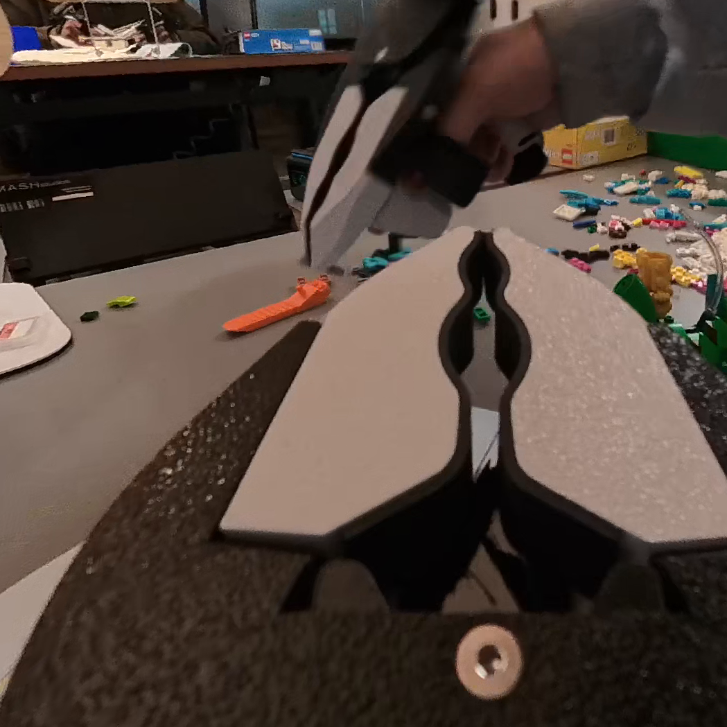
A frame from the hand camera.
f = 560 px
- depth reading for the surface at column 443, row 647 (cm): 5.5
- the surface at column 546, row 5 camera depth (cm): 22.6
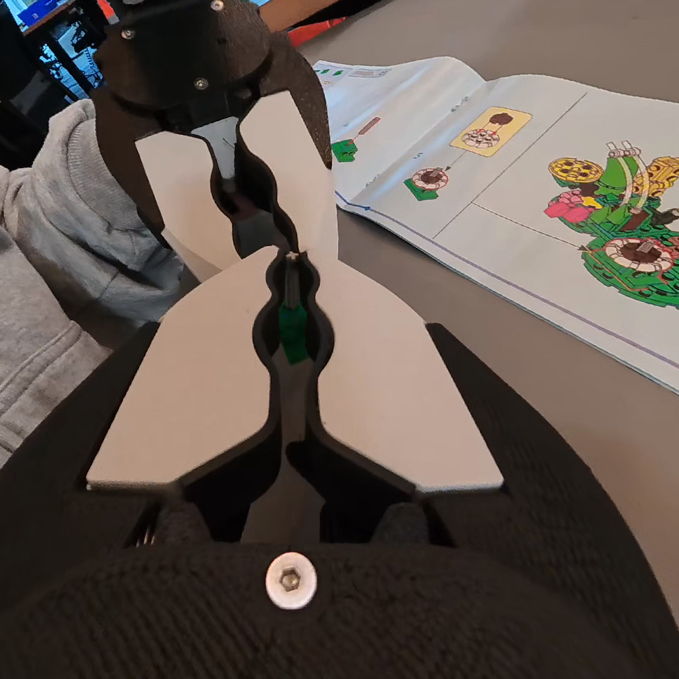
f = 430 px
- depth reading for the surface at column 188, row 583 (cm): 5.3
- the surface at column 501, row 247 camera depth (cm): 19.5
